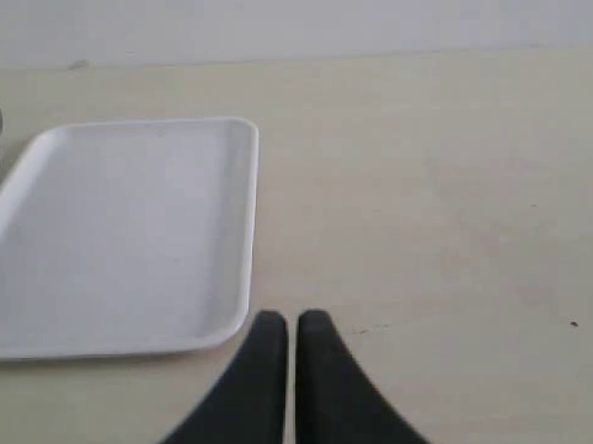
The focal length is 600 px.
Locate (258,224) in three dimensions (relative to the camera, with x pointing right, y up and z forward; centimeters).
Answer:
(-2.7, -0.2, 44.1)

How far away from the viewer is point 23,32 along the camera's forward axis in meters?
0.65

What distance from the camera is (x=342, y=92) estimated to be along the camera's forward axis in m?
0.60

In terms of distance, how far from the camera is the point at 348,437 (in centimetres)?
7.5

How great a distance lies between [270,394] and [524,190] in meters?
0.41

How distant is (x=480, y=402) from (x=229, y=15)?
47.7 centimetres

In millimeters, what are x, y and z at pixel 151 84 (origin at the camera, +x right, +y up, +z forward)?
(-154, 147, 642)

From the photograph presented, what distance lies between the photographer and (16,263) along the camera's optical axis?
41.8cm

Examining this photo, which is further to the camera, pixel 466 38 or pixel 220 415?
pixel 466 38

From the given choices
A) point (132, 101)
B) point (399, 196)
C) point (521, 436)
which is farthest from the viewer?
point (132, 101)

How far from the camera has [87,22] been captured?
2.101 feet

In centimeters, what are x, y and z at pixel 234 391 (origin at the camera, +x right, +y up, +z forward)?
(-0.9, -2.4, 8.6)

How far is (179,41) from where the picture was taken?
65.5 cm

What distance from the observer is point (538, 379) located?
0.32m

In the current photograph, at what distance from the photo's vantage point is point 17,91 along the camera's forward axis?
2.107 ft

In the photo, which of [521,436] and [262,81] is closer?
[521,436]

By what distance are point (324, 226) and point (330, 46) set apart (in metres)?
0.30

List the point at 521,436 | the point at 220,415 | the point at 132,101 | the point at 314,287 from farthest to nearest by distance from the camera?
the point at 132,101 > the point at 314,287 > the point at 521,436 > the point at 220,415

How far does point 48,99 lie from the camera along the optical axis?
24.59 inches

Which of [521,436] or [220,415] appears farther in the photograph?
[521,436]

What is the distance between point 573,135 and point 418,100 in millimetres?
142

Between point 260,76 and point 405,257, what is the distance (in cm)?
32.0

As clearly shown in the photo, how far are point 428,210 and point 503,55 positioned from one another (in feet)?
0.98
